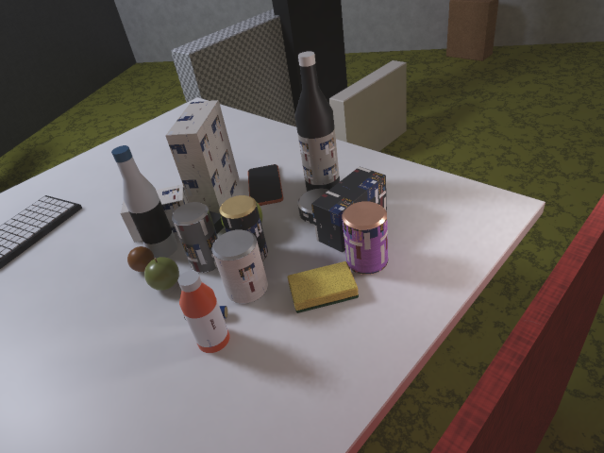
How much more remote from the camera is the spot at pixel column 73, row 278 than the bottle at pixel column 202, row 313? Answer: approx. 24.0 cm
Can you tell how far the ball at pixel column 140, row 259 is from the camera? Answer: approx. 85.3 cm
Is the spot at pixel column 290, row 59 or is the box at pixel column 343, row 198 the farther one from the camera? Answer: the spot at pixel column 290, row 59
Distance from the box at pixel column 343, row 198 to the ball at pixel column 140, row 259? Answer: approx. 39.6 cm
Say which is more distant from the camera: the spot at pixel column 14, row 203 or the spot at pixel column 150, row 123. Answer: the spot at pixel column 150, row 123
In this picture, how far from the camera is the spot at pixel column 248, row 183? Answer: approx. 106.8 cm
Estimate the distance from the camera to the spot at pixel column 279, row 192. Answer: approx. 101.7 cm
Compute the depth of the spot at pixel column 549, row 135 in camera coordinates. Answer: approx. 222.5 cm
